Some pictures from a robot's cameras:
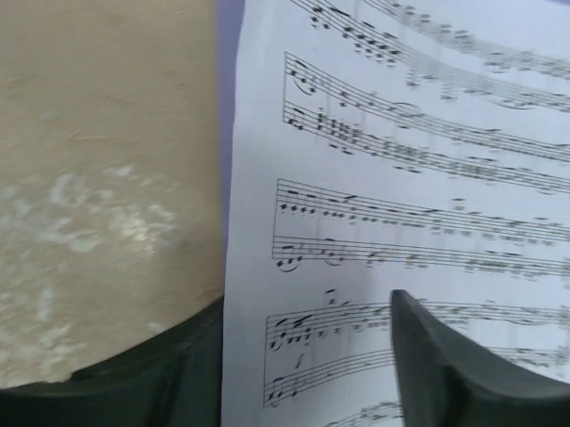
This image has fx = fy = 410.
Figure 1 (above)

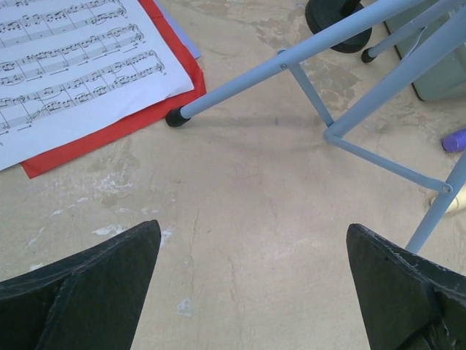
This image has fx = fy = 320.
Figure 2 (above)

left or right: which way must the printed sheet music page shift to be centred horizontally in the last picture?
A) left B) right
B
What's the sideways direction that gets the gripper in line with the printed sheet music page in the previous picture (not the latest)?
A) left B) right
B
